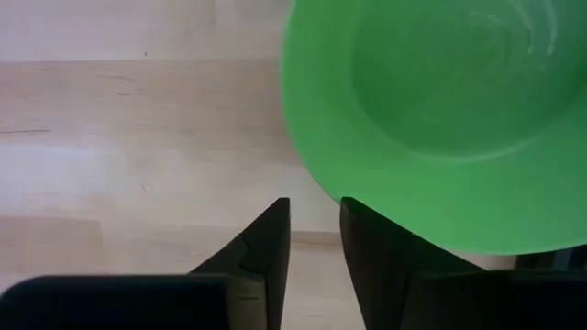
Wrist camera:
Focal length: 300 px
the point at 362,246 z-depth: 83 millimetres
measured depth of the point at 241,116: 145 millimetres
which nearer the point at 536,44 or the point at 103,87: The point at 536,44
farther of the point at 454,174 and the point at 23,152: The point at 23,152
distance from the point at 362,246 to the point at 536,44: 109 millimetres
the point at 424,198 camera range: 125 millimetres
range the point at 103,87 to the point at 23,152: 65 millimetres
